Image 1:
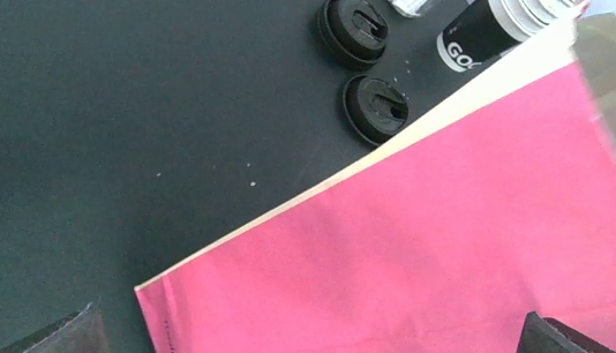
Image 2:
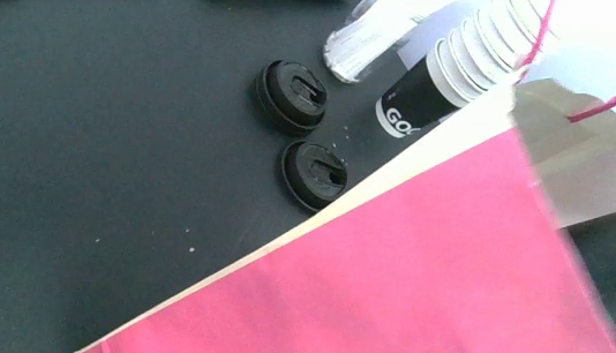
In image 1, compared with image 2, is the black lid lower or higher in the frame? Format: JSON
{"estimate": "higher"}
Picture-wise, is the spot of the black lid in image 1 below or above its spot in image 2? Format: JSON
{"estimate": "above"}
